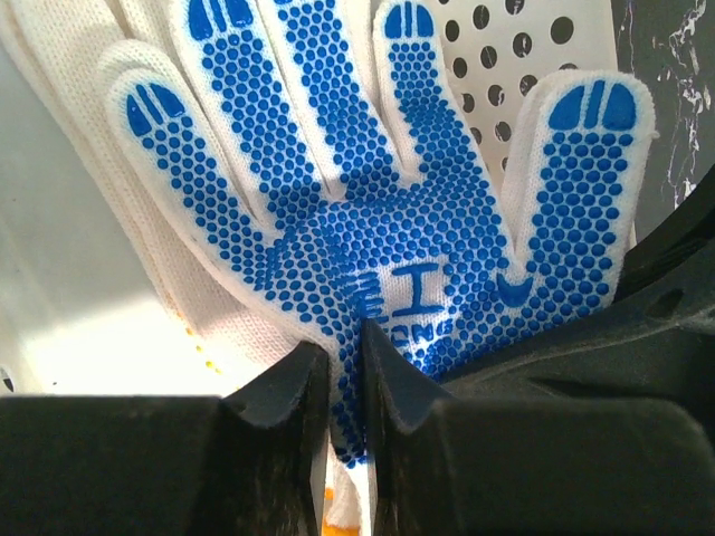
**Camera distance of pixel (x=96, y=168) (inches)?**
Looks like 5.4 in.

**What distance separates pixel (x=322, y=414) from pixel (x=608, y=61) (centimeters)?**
My estimate is 14.1 cm.

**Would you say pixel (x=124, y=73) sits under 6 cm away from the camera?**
No

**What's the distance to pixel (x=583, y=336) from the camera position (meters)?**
Around 0.119 m.

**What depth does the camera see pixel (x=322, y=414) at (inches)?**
Depth: 4.0 in.

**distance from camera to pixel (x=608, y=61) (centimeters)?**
Estimated at 14.0 cm.

